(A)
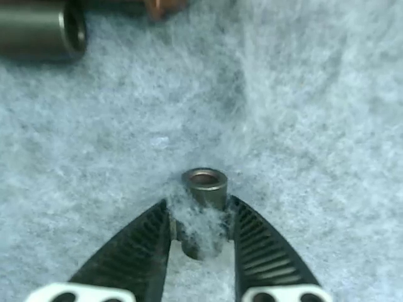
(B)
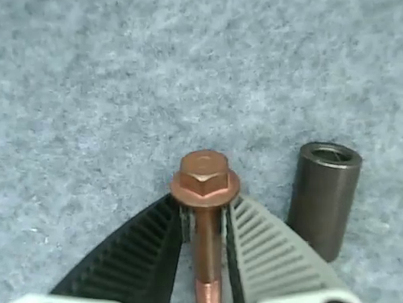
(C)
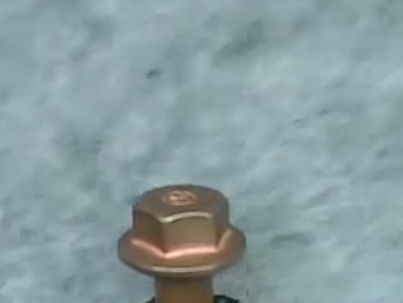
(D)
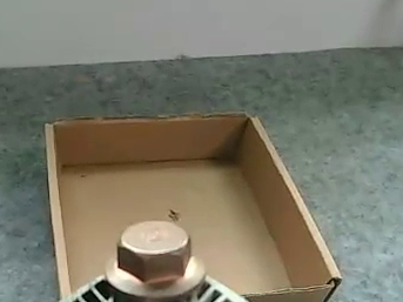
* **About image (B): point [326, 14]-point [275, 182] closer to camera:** Point [326, 14].
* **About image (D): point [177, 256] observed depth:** 10.0 centimeters.
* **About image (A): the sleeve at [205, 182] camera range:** 10.7 centimeters.
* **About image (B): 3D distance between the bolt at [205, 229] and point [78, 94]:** 5.9 centimeters.
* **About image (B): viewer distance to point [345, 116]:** 11.1 centimeters.
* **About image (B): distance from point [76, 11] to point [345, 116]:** 8.6 centimeters.
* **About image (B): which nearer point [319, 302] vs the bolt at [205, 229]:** Point [319, 302].
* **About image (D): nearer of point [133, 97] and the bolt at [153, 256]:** The bolt at [153, 256].
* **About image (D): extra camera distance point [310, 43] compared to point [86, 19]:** 11.3 centimeters.
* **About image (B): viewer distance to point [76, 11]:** 10.6 centimeters.
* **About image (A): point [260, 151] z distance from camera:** 10.8 centimeters.
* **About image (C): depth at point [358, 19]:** 11.3 centimeters.
